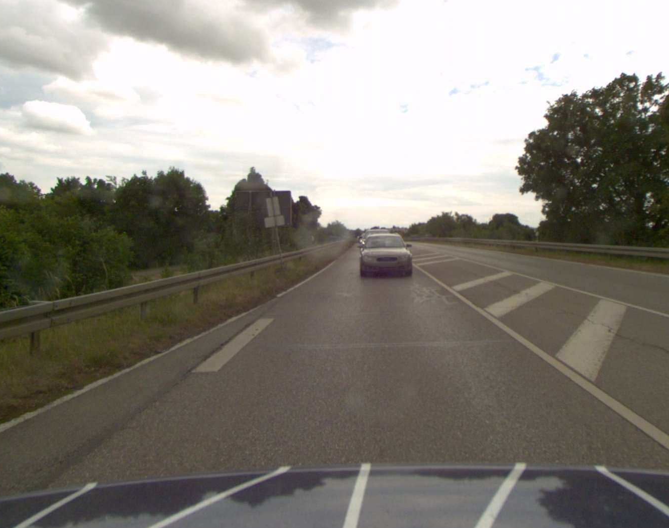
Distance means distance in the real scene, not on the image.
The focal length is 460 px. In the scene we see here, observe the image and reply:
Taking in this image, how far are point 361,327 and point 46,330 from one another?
4.48m

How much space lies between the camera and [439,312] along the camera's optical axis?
9.14m

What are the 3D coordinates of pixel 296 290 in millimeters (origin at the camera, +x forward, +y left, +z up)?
(13160, 1025, -736)

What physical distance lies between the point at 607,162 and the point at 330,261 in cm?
1586

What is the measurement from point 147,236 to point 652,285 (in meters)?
39.9

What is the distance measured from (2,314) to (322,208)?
185 feet

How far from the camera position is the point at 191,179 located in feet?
154

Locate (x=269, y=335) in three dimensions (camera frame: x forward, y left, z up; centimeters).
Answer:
(773, 103, -116)

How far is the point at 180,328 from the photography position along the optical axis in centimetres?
764

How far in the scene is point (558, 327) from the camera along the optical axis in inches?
287

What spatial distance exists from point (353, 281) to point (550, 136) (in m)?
16.5

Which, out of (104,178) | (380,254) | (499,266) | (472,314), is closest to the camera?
(472,314)

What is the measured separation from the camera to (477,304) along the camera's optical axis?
9.76 metres

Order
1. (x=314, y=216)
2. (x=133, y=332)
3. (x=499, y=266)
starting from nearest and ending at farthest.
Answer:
(x=133, y=332)
(x=499, y=266)
(x=314, y=216)

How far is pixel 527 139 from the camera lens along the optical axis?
88.2 ft

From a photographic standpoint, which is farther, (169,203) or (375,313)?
(169,203)

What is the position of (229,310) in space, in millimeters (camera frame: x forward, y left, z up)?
(9229, 2006, -905)

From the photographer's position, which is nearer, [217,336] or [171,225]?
[217,336]

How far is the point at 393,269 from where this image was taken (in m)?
14.8

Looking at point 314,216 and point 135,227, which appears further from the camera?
point 314,216

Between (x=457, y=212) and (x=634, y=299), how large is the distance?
2744 inches

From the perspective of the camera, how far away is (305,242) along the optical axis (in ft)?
106

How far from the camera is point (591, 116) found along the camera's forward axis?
2314 cm
